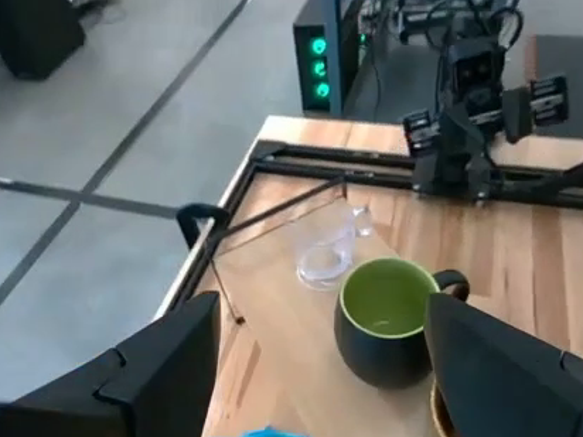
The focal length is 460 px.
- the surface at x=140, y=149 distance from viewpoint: 2.572 m
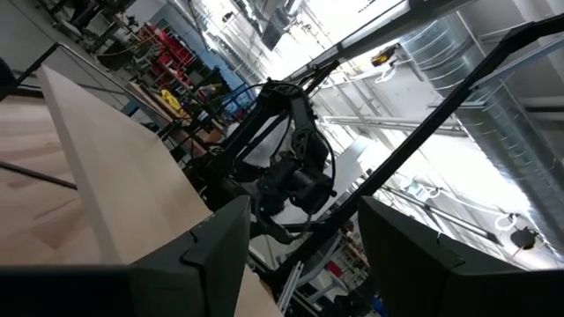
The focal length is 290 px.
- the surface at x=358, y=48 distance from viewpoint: 2.456 m
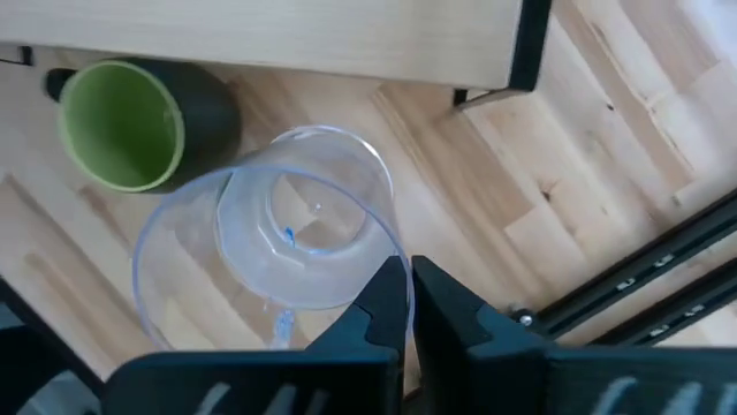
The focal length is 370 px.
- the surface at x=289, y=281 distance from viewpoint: 0.107 m
